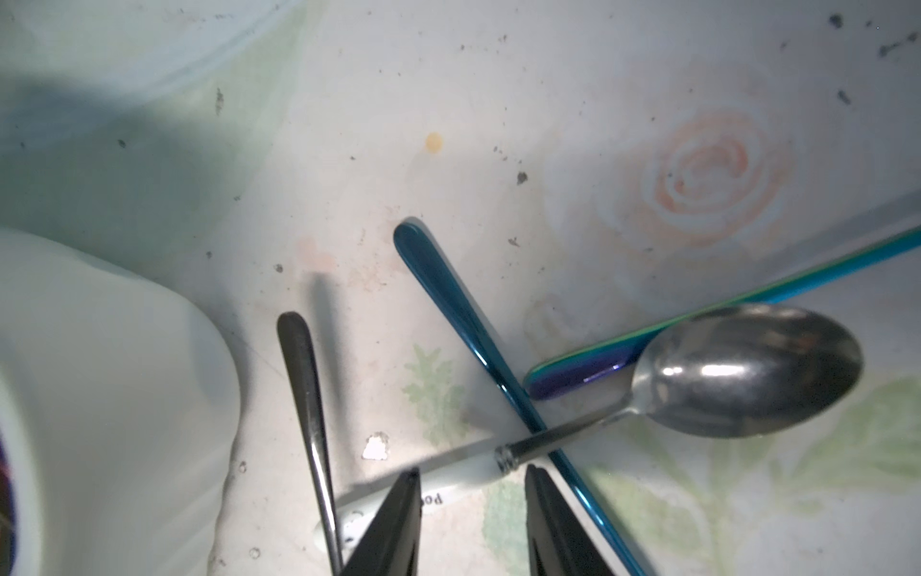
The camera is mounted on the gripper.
[request] In this picture, how far from the camera is the blue spoon near (420,255), in centimetres? Answer in JSON.
[reply] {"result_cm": 11.5}
[request] Determine the lateral and vertical displacement of the end effector required to align it with the blue spoon near (420,255) in the tool frame. Report lengths in centimetres. Answer in JSON. Use signs: + is right and down.
[reply] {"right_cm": -1.6, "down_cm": -4.9}
[request] Determine the left-right offset of the steel spoon near (746,368) from the fingertips. Report lengths in centimetres. Answer in JSON. Use signs: + is right.
[reply] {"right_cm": 7.7}
[request] How far past the fingertips, in the pointing direction, is the steel spoon near (746,368), in centimetres? Answer in JSON.
[reply] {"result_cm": 0.9}
